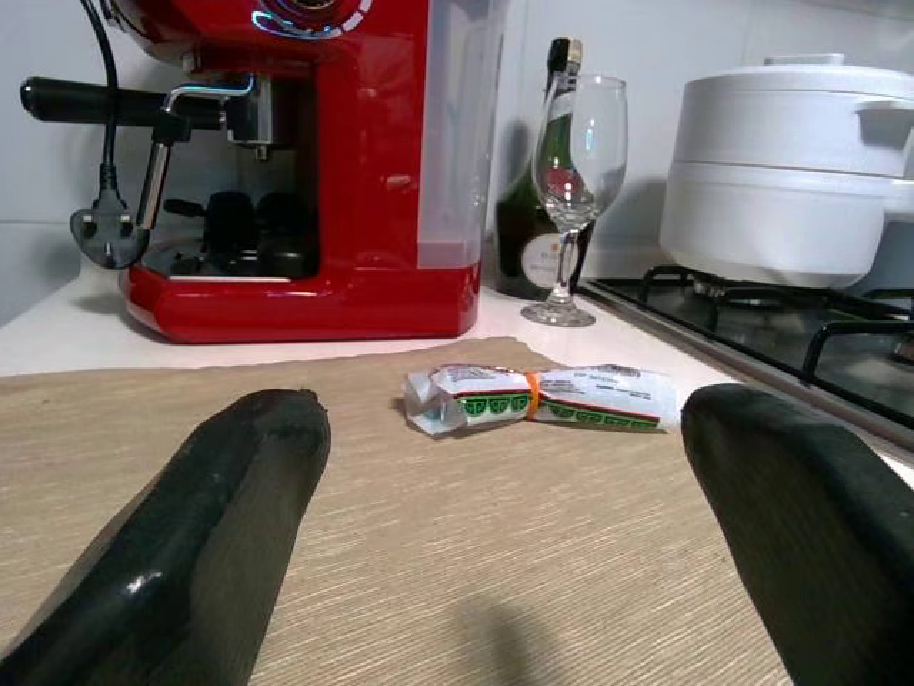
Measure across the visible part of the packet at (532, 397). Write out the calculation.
Real span ~ 13.9 cm
Endpoints: (404, 401), (674, 394)
Apparent span = sqrt((674 - 404)**2 + (401 - 394)**2) = 270 px
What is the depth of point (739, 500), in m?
0.086
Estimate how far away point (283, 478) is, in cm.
8.1
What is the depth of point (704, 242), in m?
0.511
